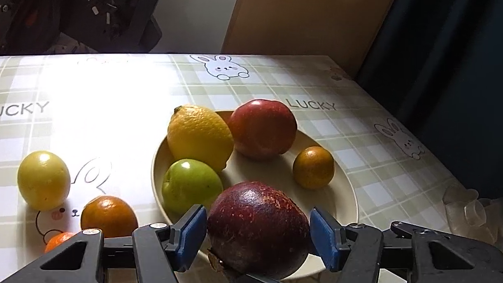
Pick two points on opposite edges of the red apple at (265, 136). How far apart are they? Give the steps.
Real size ≈ 6.2 cm
Endpoints: (253, 99), (273, 158)
Apparent size = √((273 - 253)² + (158 - 99)²) = 62 px
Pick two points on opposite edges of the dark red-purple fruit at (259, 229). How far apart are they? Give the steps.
Real size ≈ 4.7 cm
Endpoints: (243, 274), (275, 189)
Apparent size = √((275 - 243)² + (274 - 189)²) = 91 px
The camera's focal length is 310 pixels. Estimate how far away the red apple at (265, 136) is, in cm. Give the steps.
Depth = focal length · real size / apparent size = 310 · 6.2 / 62 = 31.0 cm
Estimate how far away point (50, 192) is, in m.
0.186
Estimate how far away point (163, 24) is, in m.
1.247
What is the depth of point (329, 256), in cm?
10.4
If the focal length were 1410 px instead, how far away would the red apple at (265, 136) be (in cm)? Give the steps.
Depth = focal length · real size / apparent size = 1410 · 6.2 / 62 = 141.0 cm
